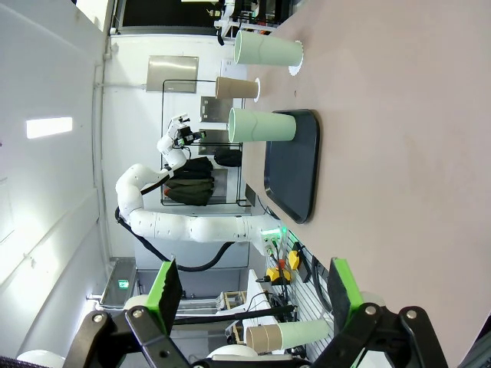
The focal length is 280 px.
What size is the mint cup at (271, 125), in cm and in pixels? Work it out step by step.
Actual span ≈ 17.1 cm
Edges: (229, 125), (295, 125)
Span in the image = 295 - 229 = 66 px
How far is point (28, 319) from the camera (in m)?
1.626
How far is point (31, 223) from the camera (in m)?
1.959
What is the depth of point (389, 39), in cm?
32.5
